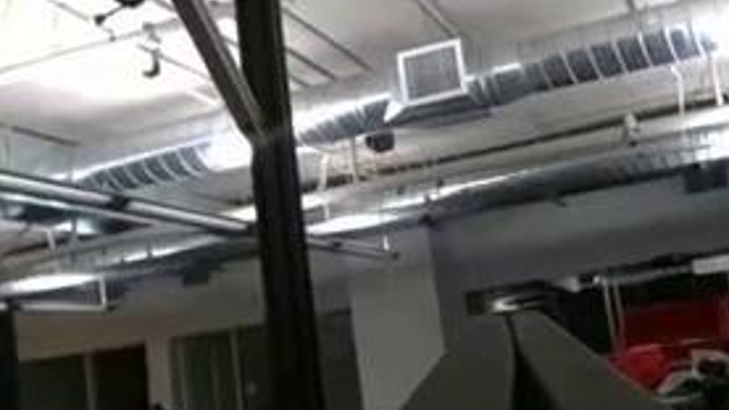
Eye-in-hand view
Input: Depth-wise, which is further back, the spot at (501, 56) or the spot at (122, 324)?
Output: The spot at (122, 324).
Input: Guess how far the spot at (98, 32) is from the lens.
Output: Around 3.7m.
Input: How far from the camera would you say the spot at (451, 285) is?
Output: Around 5.3m.
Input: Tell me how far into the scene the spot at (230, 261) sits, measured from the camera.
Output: Around 5.2m.
